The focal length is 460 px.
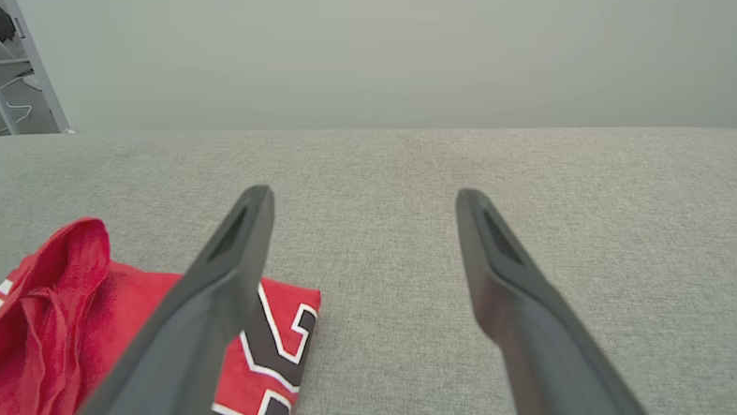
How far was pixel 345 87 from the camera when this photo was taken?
62.1cm

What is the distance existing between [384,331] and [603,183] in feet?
0.704

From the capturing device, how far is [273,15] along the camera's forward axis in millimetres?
572

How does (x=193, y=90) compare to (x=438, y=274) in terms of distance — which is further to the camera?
(x=193, y=90)

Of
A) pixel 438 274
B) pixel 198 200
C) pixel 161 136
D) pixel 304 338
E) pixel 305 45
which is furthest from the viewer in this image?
pixel 305 45

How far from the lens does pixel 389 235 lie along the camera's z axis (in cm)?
31.3

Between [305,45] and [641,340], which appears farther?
[305,45]

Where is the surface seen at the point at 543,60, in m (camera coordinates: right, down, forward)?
(0.222, -0.187, 0.578)

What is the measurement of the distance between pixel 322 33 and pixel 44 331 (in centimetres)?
48.2

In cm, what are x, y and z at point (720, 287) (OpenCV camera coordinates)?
(19.6, 4.4, 26.6)

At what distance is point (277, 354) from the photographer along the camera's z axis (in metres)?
0.217

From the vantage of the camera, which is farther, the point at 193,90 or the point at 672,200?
the point at 193,90

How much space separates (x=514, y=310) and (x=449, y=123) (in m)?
0.581

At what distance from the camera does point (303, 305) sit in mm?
236

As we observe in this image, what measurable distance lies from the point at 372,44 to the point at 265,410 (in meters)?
0.487

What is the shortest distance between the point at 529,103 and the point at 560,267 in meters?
0.386

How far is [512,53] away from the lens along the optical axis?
577 millimetres

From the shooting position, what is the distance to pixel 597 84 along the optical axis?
0.591m

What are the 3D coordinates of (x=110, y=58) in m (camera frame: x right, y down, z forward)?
(-0.372, -0.213, 0.625)

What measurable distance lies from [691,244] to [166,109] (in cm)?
64.5

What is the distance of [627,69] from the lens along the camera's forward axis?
1.894 feet

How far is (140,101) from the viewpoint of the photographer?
660 millimetres

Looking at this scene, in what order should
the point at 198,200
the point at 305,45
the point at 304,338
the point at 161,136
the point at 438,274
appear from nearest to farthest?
the point at 304,338 → the point at 438,274 → the point at 198,200 → the point at 161,136 → the point at 305,45
